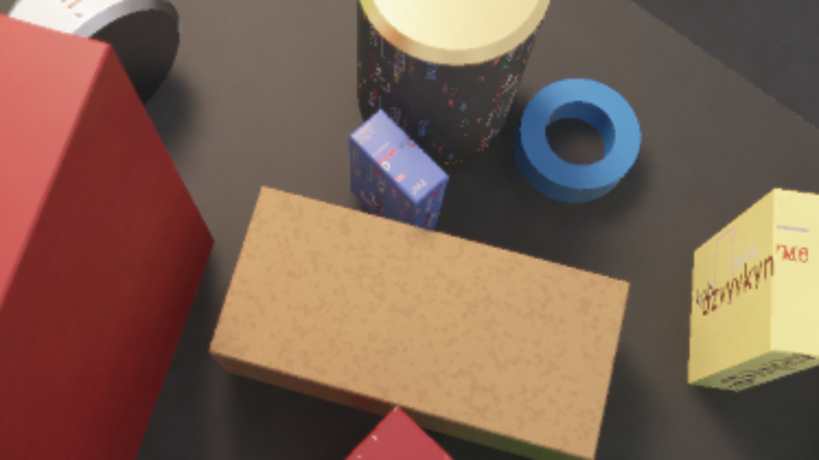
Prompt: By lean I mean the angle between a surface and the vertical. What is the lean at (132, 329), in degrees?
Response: 0

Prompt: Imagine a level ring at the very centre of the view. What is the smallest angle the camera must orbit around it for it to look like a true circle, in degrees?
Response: 17

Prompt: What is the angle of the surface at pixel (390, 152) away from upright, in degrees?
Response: 90

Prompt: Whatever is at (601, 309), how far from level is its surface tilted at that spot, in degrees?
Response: 0

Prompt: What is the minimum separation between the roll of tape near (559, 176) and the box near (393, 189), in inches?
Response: 1.9

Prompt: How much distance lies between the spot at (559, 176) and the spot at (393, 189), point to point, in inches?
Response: 3.5

